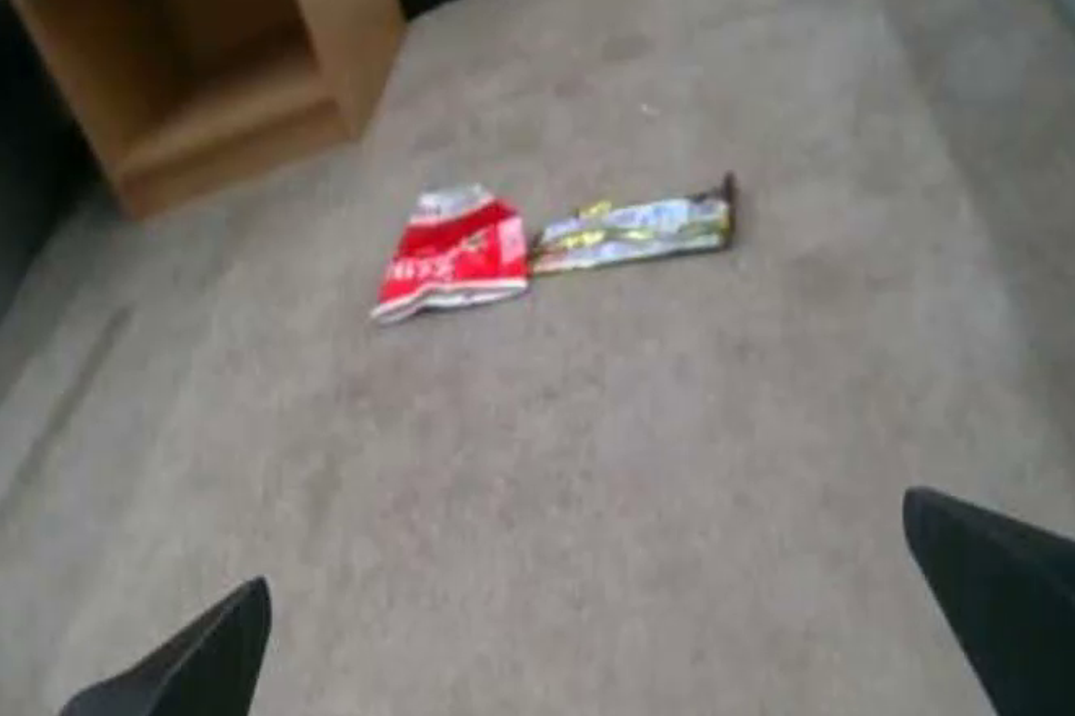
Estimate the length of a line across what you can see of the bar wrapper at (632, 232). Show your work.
Real size ≈ 19.1 cm
Edges: (531, 254), (735, 210)
Apparent size = √((735 − 531)² + (254 − 210)²) = 209 px
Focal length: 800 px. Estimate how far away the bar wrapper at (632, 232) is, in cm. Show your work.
Depth = focal length × real size / apparent size = 800 × 19.1 / 209 = 73.1 cm
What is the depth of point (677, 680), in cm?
46.2
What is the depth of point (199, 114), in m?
1.18
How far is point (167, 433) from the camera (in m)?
0.81
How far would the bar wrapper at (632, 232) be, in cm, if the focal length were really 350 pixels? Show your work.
Depth = focal length × real size / apparent size = 350 × 19.1 / 209 = 32.0 cm
